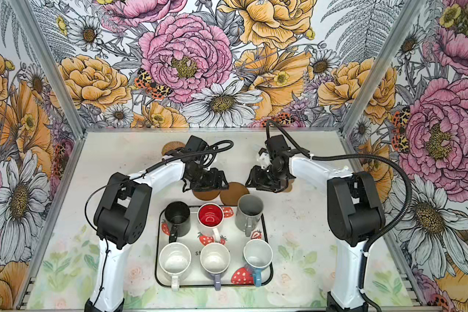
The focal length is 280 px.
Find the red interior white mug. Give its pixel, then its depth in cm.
(210, 216), 94.9 cm
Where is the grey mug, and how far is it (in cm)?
(247, 215), 84.1 cm
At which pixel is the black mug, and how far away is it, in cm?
(177, 214), 93.3 cm
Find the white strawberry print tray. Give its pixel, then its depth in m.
(234, 239), 0.929 m
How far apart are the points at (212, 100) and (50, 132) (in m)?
0.646
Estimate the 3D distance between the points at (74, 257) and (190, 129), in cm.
70.2
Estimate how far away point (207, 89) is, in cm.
113.0
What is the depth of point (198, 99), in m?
1.167
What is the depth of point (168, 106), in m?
1.192
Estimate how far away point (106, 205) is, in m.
0.575
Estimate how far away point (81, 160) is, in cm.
114.6
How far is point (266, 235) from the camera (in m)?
0.911
